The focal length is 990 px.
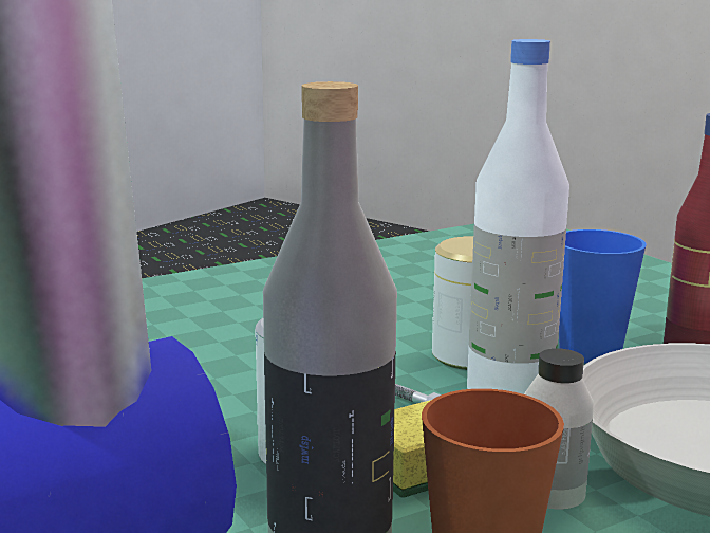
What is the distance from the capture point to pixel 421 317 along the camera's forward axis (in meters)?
1.050

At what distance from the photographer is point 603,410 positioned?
31.94 inches

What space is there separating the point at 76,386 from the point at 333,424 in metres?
0.200

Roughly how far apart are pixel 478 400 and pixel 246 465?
0.213 metres

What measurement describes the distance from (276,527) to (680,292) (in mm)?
496

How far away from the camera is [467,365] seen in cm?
91.3

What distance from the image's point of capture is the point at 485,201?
81.1cm

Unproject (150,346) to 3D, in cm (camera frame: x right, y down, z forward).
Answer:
(-8.8, 3.4, 42.5)

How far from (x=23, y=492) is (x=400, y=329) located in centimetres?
68.1

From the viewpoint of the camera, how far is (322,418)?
1.780ft

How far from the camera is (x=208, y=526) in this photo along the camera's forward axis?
0.407 meters

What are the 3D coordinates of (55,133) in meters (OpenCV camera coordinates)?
(-0.108, -0.048, 0.355)

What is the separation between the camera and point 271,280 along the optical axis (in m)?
0.547

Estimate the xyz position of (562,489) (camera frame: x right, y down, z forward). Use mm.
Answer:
(143, 153, 687)

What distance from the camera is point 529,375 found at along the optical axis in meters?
0.839

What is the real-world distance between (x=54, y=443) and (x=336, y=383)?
0.197 meters

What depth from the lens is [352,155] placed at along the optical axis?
52.8cm
